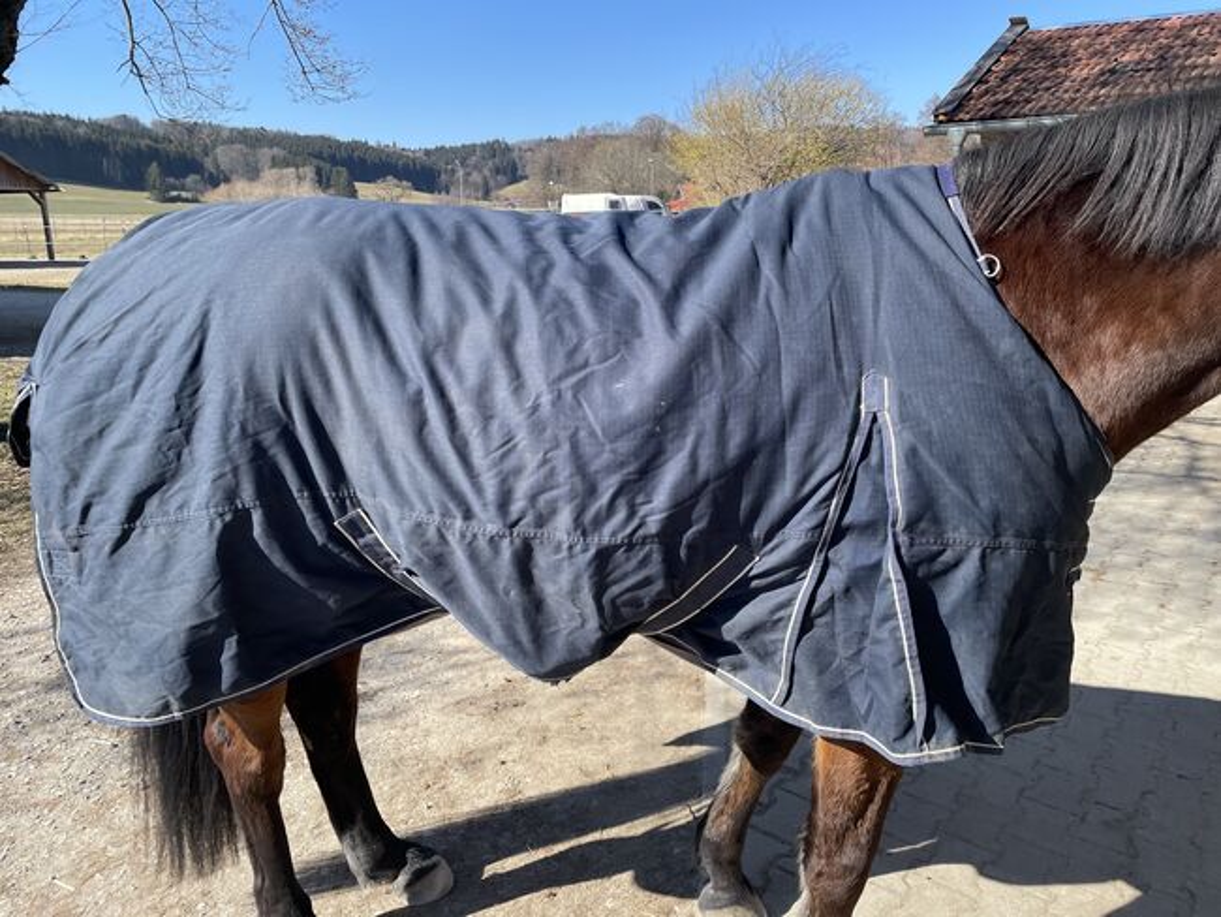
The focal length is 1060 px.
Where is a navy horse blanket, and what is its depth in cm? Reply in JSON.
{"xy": [566, 453], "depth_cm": 164.2}
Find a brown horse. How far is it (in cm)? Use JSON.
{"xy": [1075, 301], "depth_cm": 168.8}
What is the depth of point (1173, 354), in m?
1.705
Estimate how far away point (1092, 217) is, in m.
1.710
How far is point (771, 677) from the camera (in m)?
1.732
